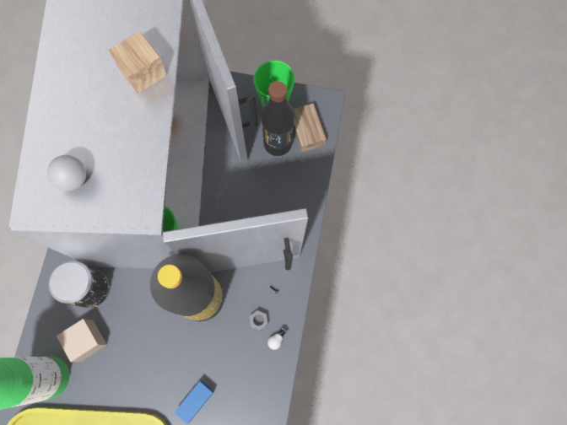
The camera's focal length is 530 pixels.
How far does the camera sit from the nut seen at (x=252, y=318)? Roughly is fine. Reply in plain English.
From the lens, the nut seen at (x=252, y=318) is about 99 centimeters away.
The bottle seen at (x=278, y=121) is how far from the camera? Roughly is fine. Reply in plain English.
The camera sees the bottle seen at (x=278, y=121) at a depth of 94 centimeters.
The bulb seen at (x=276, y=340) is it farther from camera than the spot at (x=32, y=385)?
yep
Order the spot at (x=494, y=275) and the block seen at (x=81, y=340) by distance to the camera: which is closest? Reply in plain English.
Comparing the spot at (x=494, y=275) and the block seen at (x=81, y=340), the smaller distance from the camera belongs to the block seen at (x=81, y=340).
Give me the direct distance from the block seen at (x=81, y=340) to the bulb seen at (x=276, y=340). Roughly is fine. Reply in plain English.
Straight-line distance, the block seen at (x=81, y=340) to the bulb seen at (x=276, y=340): 35 centimeters.
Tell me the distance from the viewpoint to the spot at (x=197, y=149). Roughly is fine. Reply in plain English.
The camera sees the spot at (x=197, y=149) at a depth of 108 centimeters.
